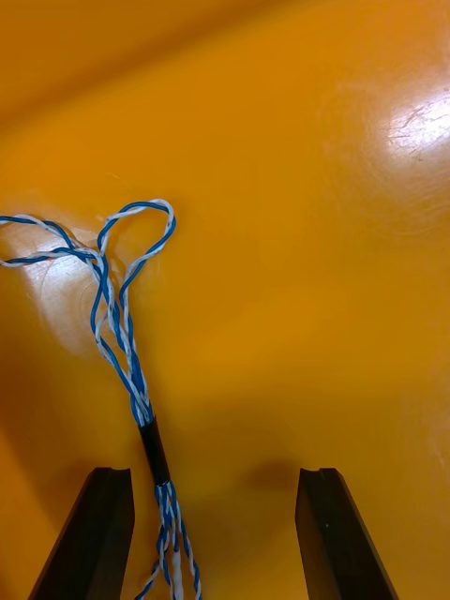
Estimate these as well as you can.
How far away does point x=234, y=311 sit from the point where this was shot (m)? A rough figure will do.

About 0.10 metres

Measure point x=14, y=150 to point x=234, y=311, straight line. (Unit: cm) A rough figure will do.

About 7 centimetres

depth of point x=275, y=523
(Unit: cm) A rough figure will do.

About 11 centimetres

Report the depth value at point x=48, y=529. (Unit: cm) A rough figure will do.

About 11 centimetres

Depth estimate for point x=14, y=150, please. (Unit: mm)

About 98 millimetres

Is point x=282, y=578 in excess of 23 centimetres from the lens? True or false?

False

